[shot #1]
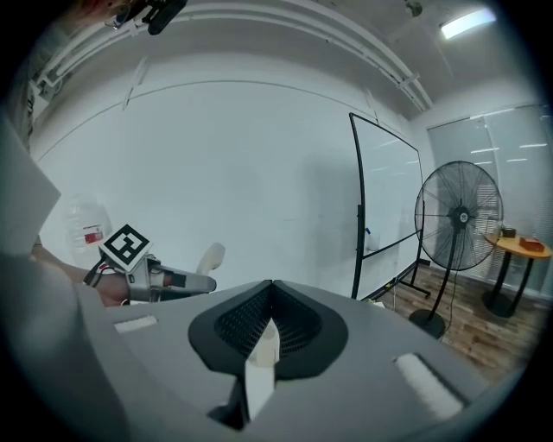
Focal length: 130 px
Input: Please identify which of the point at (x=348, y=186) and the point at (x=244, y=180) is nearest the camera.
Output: The point at (x=244, y=180).
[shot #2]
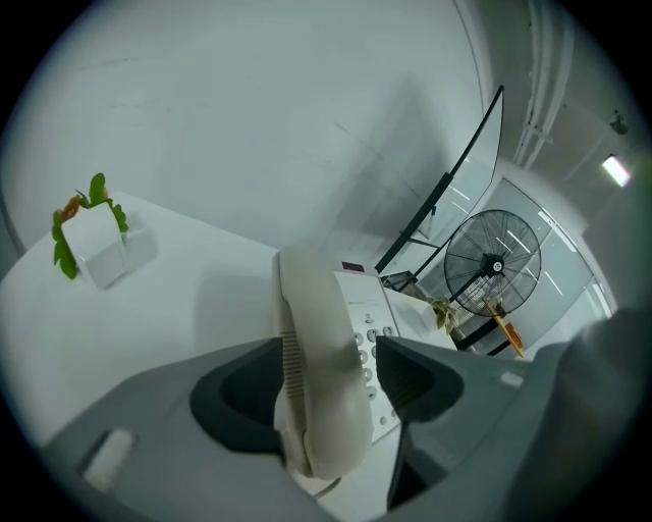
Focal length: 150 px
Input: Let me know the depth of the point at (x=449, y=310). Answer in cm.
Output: 28 cm.
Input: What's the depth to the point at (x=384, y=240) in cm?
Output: 123 cm.
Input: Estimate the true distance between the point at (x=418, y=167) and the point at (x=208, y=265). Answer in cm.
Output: 112 cm.
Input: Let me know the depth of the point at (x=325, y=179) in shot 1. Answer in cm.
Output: 91 cm.
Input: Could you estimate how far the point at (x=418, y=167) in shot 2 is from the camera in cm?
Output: 78 cm.
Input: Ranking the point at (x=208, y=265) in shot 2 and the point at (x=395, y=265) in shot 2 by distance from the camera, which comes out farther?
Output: The point at (x=395, y=265) in shot 2.
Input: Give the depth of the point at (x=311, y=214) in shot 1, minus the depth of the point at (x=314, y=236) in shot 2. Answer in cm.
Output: 13 cm.
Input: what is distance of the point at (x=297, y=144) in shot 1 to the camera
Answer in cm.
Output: 84 cm.
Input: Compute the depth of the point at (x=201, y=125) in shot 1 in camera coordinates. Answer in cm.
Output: 66 cm.
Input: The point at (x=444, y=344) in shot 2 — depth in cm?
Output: 30 cm.
